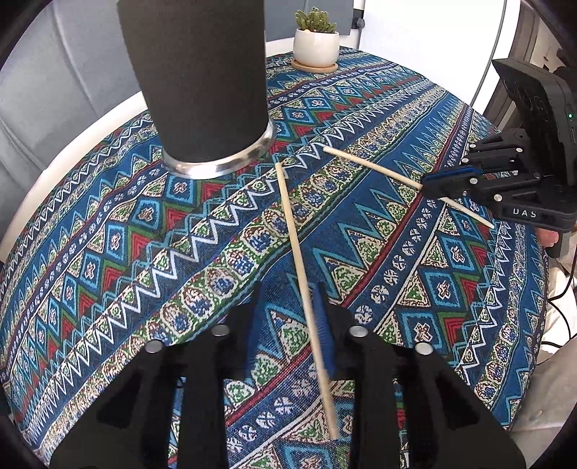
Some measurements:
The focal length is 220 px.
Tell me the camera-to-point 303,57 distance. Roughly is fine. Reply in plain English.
From where the picture was taken, point 303,57 is about 28 centimetres away.

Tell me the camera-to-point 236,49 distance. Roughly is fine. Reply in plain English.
From where the picture was taken, point 236,49 is about 10 centimetres away.

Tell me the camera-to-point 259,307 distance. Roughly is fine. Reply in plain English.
From where the picture was taken, point 259,307 is about 10 centimetres away.

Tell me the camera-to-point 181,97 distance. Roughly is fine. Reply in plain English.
From where the picture was taken, point 181,97 is about 11 centimetres away.

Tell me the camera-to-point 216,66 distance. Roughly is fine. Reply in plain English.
From where the picture was taken, point 216,66 is about 10 centimetres away.

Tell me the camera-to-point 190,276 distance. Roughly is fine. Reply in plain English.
From where the picture was taken, point 190,276 is about 13 centimetres away.

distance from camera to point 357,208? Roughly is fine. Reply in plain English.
Looking through the camera, point 357,208 is about 16 centimetres away.

